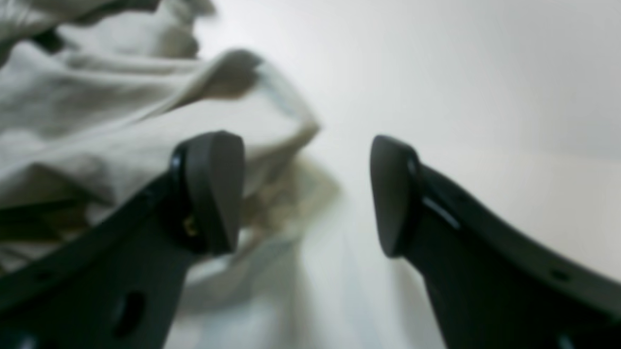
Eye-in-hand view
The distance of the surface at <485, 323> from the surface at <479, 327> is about 0.002 meters.
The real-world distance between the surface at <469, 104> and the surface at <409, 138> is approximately 0.044 meters.
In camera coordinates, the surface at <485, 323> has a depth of 0.062 meters.
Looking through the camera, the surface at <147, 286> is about 0.069 meters away.
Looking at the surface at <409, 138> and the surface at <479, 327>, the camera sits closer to the surface at <479, 327>.
